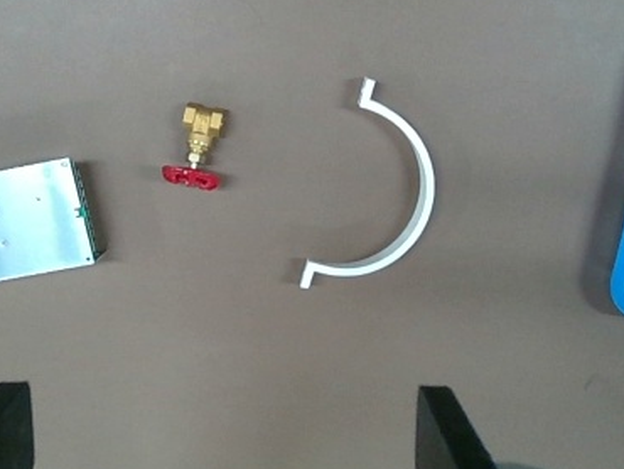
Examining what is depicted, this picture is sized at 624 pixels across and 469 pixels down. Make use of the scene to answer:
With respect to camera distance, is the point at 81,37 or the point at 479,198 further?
the point at 479,198

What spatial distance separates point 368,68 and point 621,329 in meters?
0.349

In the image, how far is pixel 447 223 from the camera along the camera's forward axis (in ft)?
2.038

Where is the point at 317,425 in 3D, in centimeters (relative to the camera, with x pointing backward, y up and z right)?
(-66.6, -18.7, 0.5)

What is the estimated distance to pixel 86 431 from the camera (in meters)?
0.657

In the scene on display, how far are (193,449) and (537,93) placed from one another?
475 mm

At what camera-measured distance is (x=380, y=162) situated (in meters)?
0.604

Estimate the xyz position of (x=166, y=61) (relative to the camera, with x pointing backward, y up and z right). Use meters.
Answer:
(-0.572, 0.156, -0.132)

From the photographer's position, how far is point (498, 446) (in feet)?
2.228

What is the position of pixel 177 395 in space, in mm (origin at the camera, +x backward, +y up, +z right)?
(-652, -158, -133)

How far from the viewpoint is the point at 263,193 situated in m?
0.606

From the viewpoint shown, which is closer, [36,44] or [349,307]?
[36,44]

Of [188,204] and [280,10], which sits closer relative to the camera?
[280,10]

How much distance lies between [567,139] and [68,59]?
46.1cm

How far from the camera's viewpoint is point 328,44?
0.576 m

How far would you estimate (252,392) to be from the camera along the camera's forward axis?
65.4 centimetres

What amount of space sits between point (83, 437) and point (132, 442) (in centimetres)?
4.9

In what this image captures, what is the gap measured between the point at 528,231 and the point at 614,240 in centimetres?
8.1

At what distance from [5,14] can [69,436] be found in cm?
41.4

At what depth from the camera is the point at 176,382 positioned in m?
0.648

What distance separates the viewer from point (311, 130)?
0.594 metres
